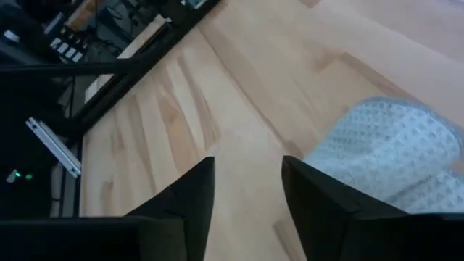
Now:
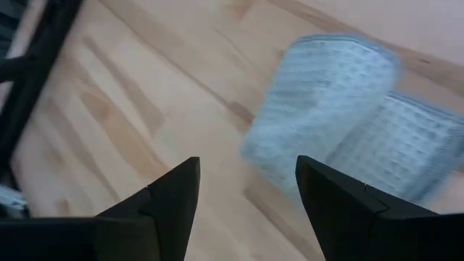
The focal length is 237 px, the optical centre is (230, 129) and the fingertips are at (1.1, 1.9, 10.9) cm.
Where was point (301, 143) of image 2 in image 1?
[348, 179]
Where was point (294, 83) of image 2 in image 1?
[353, 133]
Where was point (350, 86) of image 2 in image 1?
[409, 145]
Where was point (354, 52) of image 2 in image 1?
[419, 118]
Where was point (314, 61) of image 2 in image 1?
[378, 118]
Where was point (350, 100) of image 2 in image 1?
[406, 157]
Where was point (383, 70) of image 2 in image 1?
[446, 141]
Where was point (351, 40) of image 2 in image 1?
[419, 108]
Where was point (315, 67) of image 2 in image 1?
[378, 122]
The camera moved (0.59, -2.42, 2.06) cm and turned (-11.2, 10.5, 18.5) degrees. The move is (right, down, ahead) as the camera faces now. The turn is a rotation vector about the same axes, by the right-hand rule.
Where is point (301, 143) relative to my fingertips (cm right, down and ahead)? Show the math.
Same point in image 1: (348, 179)
Lens distortion: small
Without the rotation = (348, 179) rotated by (11.2, -10.5, -18.5) degrees = (299, 101)
Parallax in y = 101 - 143 = -42 px
Pixels from centre = 101 - 129 = -28 px
Depth = (focal length · move down - pixels from centre · move ahead) / parallax = (237 · (-2.42) - (-28) · 2.06) / (-42) = (-573.54 - (-57.68)) / (-42) = -515.86 / (-42) = 12.3 cm
Right of the camera = (x - centre x) · depth / focal length = (301 - 230) · 12.3 / 237 = 3.7 cm
Down from the camera = (y - centre y) · depth / focal length = (143 - 129) · 12.3 / 237 = 0.7 cm
Offset = (right, down, depth) - fingertips = (3.7, 0.7, 12.3) - (1.1, 1.9, 10.9) = (2.6, -1.2, 1.4) cm
Between the fingers? no
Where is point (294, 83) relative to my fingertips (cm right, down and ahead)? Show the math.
Same point in image 1: (353, 133)
Lens distortion: small
Without the rotation = (353, 133) rotated by (11.2, -10.5, -18.5) degrees = (293, 57)
Parallax in y = 57 - 83 = -26 px
Pixels from centre = 57 - 129 = -72 px
Depth = (focal length · move down - pixels from centre · move ahead) / parallax = (237 · (-2.42) - (-72) · 2.06) / (-26) = (-573.54 - (-148.32)) / (-26) = -425.22 / (-26) = 16.4 cm
Right of the camera = (x - centre x) · depth / focal length = (294 - 230) · 16.4 / 237 = 4.4 cm
Down from the camera = (y - centre y) · depth / focal length = (83 - 129) · 16.4 / 237 = -3.2 cm
Offset = (right, down, depth) - fingertips = (4.4, -3.2, 16.4) - (1.1, 1.9, 10.9) = (3.3, -5.1, 5.5) cm
Between the fingers? no
